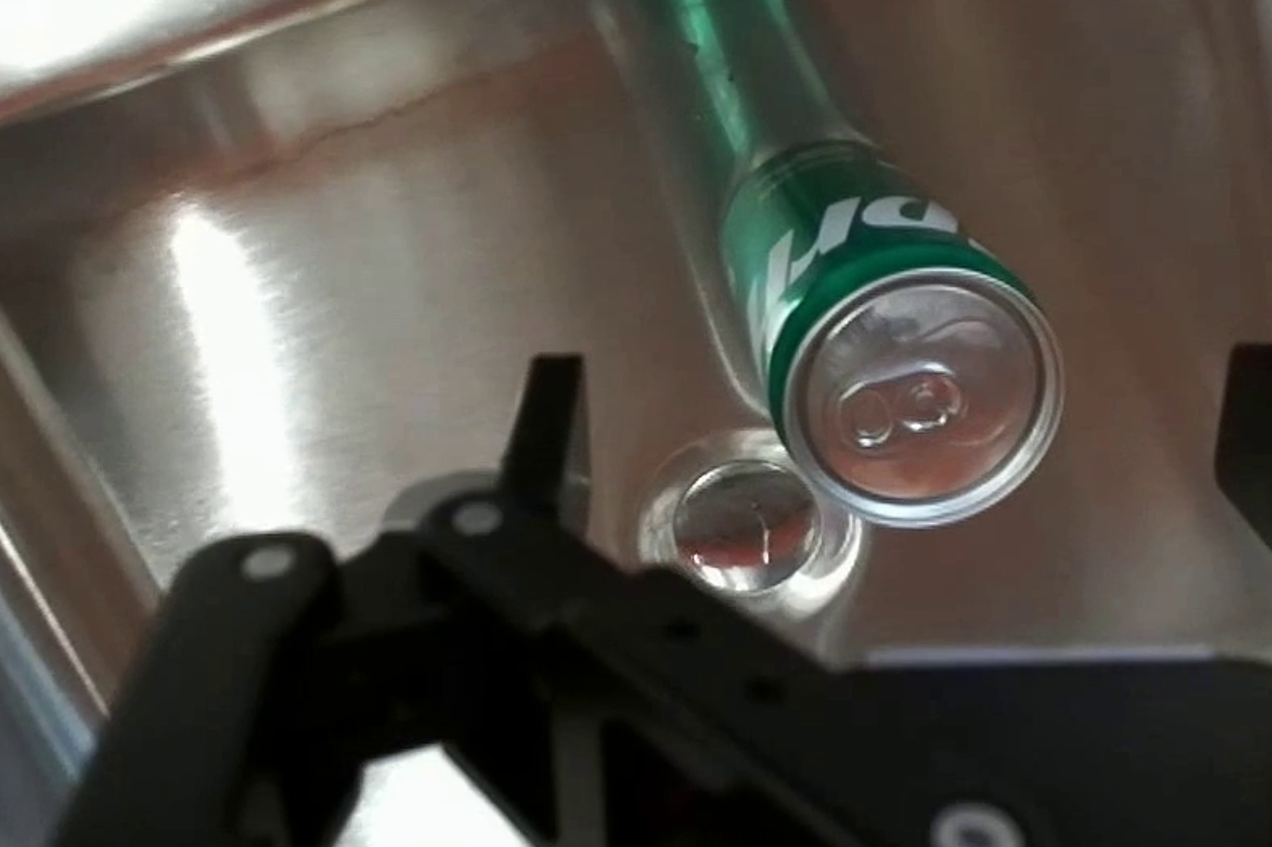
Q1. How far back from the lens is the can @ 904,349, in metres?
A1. Somewhere near 0.221 metres.

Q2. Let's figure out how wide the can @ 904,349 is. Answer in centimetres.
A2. Probably around 5.0 centimetres.

